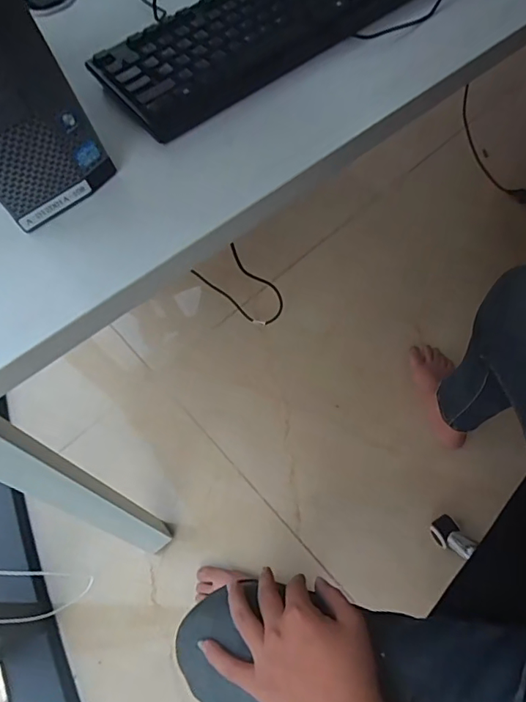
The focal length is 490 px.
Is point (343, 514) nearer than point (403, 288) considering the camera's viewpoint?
Yes

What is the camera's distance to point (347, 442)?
42.00 inches

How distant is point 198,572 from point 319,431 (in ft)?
1.246

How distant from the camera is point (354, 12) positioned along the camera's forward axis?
472 millimetres

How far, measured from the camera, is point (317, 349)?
119.1cm

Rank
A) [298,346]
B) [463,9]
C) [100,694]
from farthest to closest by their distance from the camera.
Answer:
[298,346], [100,694], [463,9]

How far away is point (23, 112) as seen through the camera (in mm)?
364

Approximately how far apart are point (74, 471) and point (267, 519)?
42.1cm

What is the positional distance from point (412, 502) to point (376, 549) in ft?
0.399

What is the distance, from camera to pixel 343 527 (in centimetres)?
98.3

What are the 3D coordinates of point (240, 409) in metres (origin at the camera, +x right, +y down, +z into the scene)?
(-0.047, 0.138, 1.134)

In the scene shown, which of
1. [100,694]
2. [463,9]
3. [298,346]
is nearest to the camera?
[463,9]

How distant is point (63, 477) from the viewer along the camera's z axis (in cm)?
71.1

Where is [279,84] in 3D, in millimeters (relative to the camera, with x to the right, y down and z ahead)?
(17, -247, 457)

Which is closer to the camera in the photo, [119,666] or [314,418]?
[119,666]

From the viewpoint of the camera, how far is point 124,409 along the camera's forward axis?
4.092ft

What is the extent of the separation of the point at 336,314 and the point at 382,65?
789mm

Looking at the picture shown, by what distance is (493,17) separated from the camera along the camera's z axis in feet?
1.594

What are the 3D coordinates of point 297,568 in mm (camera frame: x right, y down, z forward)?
(72, 432, 954)

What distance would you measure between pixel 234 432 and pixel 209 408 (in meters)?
0.088

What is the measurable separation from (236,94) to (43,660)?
3.359ft

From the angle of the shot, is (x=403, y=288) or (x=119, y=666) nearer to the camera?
(x=119, y=666)

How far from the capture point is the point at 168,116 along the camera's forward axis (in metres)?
0.444
